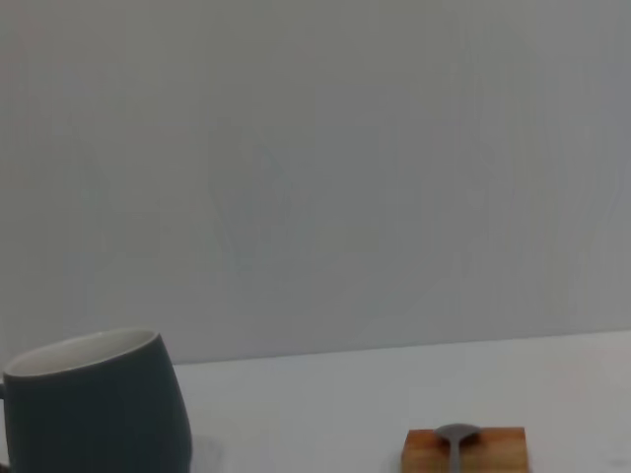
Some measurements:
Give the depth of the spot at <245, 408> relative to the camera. Approx. 45.0 cm.
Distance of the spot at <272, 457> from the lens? Approx. 36.8 cm.
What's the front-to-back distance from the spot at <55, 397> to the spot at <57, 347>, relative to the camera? Approx. 5.1 cm.
